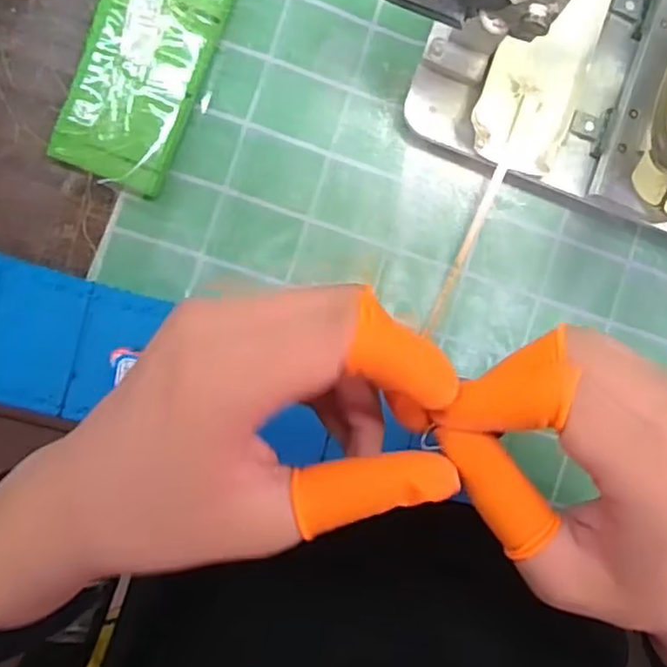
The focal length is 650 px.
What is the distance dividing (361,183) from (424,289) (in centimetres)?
7.0

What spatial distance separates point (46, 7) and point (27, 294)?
148 millimetres

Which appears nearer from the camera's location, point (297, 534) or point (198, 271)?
point (297, 534)

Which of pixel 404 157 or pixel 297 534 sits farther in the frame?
pixel 404 157

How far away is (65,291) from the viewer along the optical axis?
337mm

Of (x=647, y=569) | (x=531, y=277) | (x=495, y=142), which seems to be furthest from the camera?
(x=531, y=277)

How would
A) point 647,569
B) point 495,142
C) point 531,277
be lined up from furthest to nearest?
point 531,277 > point 495,142 > point 647,569

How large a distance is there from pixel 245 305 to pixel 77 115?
7.55 inches

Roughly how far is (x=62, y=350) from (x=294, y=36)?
20.2cm

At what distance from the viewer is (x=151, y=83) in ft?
1.12

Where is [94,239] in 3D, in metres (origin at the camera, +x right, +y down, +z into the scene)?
(-0.122, -0.051, 0.361)

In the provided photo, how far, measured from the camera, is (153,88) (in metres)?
0.34

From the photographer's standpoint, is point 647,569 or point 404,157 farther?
point 404,157

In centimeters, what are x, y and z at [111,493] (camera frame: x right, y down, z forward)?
(-6.5, 4.8, 21.5)

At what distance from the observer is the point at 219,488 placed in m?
0.21

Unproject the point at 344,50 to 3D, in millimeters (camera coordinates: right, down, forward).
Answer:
(8, -159, 354)

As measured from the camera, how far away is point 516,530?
224mm

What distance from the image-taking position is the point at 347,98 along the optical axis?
35.7 cm

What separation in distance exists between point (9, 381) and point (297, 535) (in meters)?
0.19

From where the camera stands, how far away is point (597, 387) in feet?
0.67

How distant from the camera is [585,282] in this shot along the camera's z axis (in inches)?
14.75

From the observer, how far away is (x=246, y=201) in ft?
1.18

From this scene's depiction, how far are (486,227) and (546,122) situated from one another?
0.223 ft
